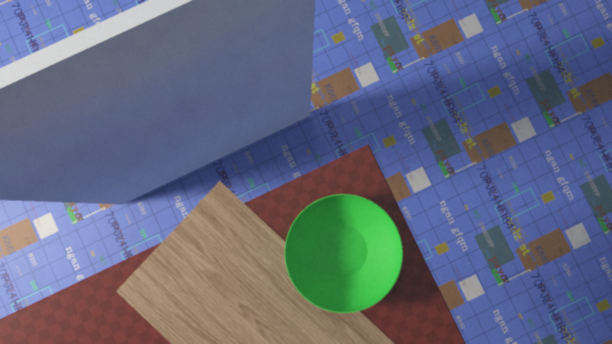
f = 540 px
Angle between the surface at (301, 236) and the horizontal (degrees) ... 36
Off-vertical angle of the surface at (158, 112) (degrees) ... 0
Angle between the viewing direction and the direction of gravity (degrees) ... 4
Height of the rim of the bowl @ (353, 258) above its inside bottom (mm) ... 42
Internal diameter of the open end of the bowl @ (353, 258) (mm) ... 159
